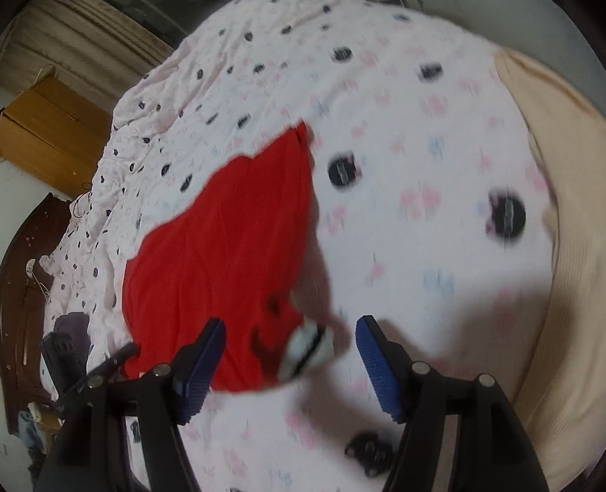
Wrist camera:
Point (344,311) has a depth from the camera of 144 millimetres.
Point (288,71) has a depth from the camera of 304 millimetres.
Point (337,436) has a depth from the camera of 111 millimetres.
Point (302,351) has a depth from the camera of 118 millimetres.
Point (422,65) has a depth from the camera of 178 millimetres.
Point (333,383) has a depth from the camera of 128 millimetres.
